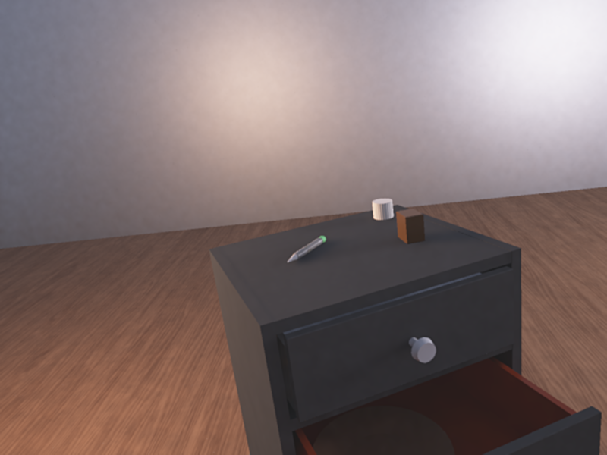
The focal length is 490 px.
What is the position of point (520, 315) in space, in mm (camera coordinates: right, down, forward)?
(280, 114, 633)

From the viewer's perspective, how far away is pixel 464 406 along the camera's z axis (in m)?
0.703

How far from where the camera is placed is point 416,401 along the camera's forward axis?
72.6cm

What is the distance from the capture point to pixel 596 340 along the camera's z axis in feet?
4.825

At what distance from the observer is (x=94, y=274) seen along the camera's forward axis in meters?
2.645

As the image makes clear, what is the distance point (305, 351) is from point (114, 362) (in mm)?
1418

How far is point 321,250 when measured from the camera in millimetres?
695

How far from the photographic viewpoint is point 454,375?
758 millimetres

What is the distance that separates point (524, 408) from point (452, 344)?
0.137 m

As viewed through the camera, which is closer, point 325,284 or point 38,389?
point 325,284

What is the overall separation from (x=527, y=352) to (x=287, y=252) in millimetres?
1076

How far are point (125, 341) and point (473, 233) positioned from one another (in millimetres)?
1553

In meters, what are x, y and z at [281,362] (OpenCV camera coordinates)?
(-0.025, 0.155, 0.562)

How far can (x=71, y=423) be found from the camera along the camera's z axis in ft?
4.654

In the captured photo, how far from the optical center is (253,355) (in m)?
0.583

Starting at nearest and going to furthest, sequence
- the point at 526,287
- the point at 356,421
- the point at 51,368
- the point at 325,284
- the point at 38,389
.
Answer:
the point at 325,284 → the point at 356,421 → the point at 38,389 → the point at 51,368 → the point at 526,287

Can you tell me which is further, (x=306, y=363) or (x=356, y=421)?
(x=356, y=421)

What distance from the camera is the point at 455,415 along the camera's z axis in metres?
0.688

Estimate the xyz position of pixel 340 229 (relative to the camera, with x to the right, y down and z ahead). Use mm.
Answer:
(58, 3, 777)

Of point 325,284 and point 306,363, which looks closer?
point 306,363

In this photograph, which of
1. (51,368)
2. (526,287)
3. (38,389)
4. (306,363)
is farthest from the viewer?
(526,287)

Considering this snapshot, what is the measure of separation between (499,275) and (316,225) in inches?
12.51

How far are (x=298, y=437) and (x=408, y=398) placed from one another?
23.4 centimetres
